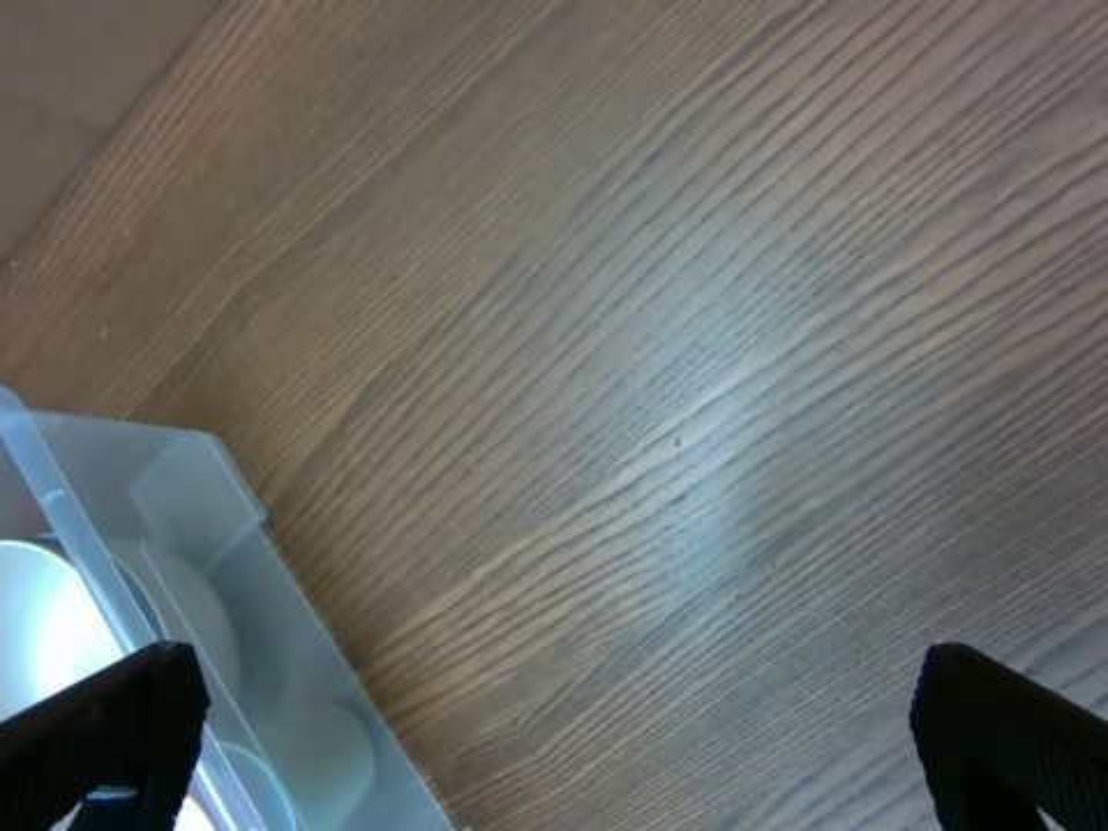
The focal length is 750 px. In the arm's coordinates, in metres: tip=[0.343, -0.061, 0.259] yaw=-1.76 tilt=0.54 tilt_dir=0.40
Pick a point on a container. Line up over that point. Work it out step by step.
Container: at (125, 492)
Where the gripper would land: (732, 496)
Error right in the image ≈ -0.286 m
Error up in the image ≈ -0.003 m
Image right, in the arm's axes = (cos(yaw), sin(yaw)) = (cos(-1.76), sin(-1.76)) = (-0.188, -0.982)
Image up, in the arm's axes = (-sin(yaw), cos(yaw)) = (0.982, -0.188)
Move = error right × image right + error up × image up = -0.286 × (-0.188, -0.982) + (-0.003) × (0.982, -0.188) = (0.051, 0.281) m
Target = tip + move = (0.343, -0.061) + (0.051, 0.281) = (0.394, 0.220) m
Distance to move = √(0.051² + 0.281²) = 0.286 m
Lined up before moving (within 0.02 m)? 0.286 ≥ 0.02, so no
